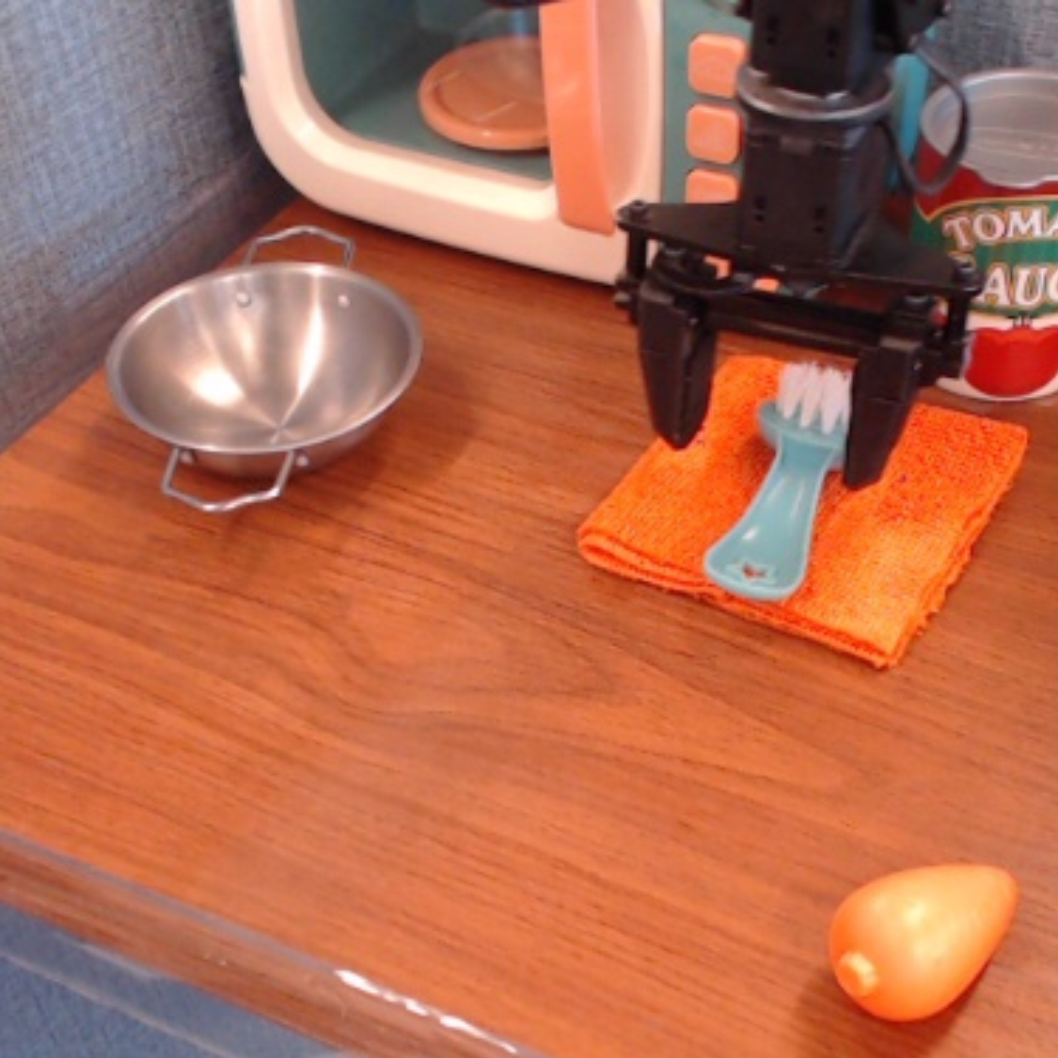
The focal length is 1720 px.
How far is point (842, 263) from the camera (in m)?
0.455
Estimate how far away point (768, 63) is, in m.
0.426
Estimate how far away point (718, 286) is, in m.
0.481
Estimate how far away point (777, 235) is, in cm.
45.2
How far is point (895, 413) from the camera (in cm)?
46.8
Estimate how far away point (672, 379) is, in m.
0.488
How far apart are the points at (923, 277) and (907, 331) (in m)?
0.015
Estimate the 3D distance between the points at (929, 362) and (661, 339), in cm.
7.5
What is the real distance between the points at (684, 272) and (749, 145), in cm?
4.7
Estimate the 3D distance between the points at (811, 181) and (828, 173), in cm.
0.5
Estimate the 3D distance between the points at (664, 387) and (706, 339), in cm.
2.2
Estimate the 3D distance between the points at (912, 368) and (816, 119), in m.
0.072
